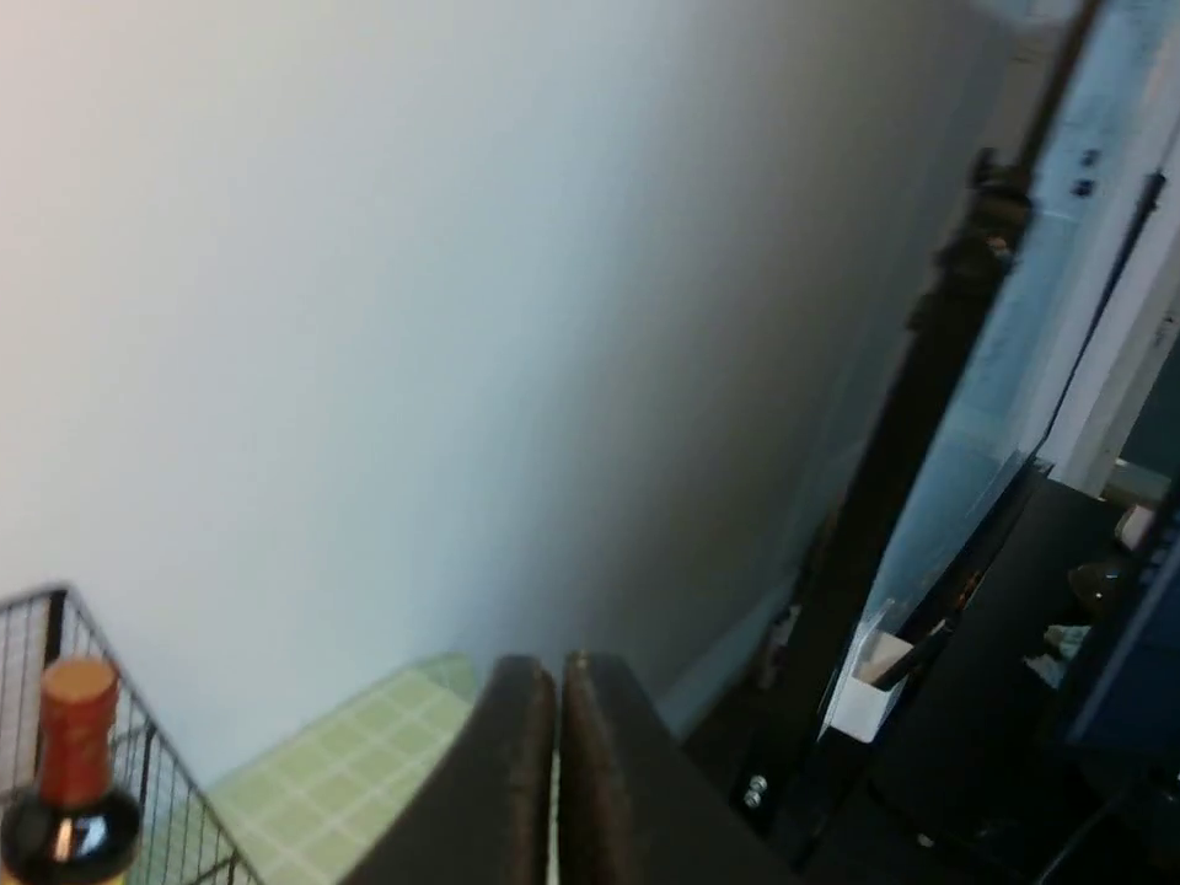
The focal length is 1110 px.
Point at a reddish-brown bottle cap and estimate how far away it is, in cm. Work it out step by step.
Location: (79, 706)
Endpoints: (79, 656), (79, 804)
Size in pixels = 804 - 656 = 148 px
Actual size ~ 6.6 cm
Depth = focal length * actual size / size in pixels = 1110 * 6.6 / 148 = 49.5 cm
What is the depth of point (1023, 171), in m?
0.829
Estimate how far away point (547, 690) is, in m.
0.104
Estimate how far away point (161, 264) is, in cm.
56.2
